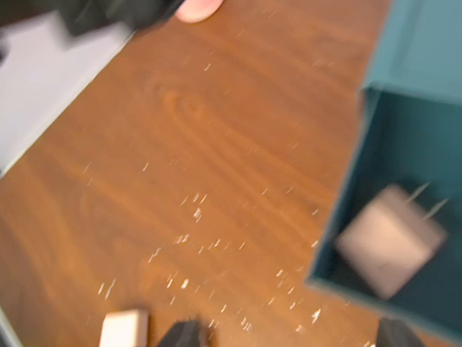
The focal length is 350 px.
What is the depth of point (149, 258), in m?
0.412
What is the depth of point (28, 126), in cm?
55.9
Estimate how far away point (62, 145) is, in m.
0.517
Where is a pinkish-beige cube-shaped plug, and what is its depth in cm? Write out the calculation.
Position in the image: (392, 238)
Edge pixels: (357, 272), (422, 208)
Size in pixels = √((422 − 357)² + (272 − 208)²) = 91 px
Actual size ≈ 5.0 cm
Depth = focal length × actual size ÷ size in pixels = 350 × 5.0 ÷ 91 = 19.2 cm
